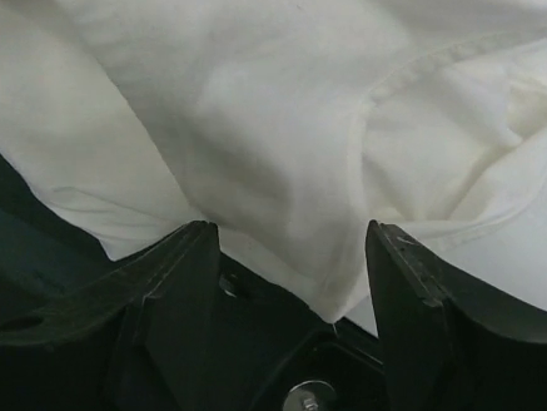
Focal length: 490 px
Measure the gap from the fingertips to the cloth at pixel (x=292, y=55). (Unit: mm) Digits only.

52

